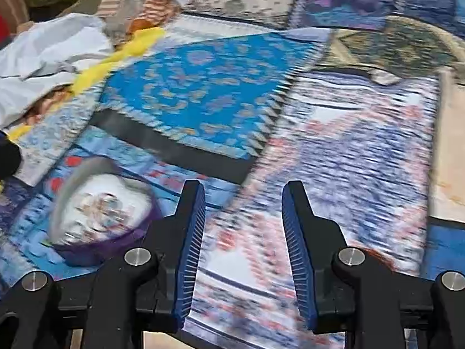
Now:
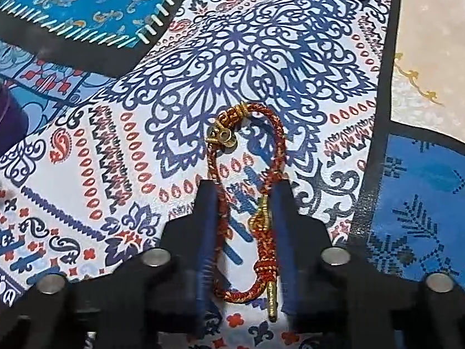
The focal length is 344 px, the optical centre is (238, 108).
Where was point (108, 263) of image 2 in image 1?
[282, 311]
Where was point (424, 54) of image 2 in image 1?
[455, 168]
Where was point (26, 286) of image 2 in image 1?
[227, 332]
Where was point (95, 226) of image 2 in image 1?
[265, 290]
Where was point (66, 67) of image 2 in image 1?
[189, 171]
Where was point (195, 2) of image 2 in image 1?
[288, 122]
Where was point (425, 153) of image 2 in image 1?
[454, 234]
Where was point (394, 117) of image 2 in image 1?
[436, 215]
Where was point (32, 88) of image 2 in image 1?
[161, 186]
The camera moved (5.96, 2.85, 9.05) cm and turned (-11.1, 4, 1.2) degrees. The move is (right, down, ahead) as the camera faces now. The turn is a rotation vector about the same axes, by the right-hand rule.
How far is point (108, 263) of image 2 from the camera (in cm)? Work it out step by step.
Match in image 1: (282, 311)
Lens distortion: too large to triangulate
Depth by eye: about 10.4 cm
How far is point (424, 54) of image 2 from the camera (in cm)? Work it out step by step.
Match in image 1: (455, 168)
Lens distortion: too large to triangulate
Depth by eye: about 17.3 cm
